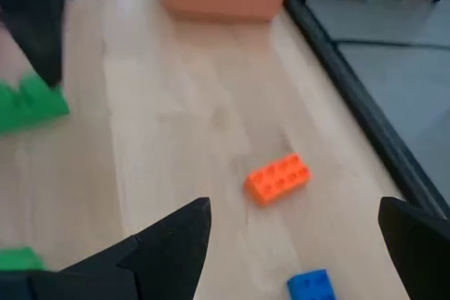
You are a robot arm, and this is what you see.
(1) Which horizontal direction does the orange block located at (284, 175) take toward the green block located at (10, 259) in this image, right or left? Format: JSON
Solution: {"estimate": "left"}
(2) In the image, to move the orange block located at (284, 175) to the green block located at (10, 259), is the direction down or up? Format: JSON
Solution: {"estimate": "down"}
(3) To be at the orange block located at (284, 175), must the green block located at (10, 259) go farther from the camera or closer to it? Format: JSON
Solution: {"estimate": "farther"}
